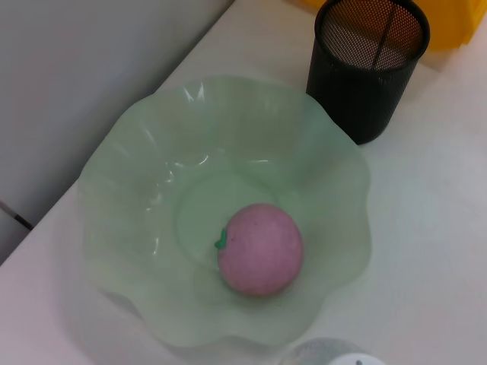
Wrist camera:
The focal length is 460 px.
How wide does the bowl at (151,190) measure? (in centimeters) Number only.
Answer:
20.8
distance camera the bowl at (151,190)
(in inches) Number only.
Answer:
15.6
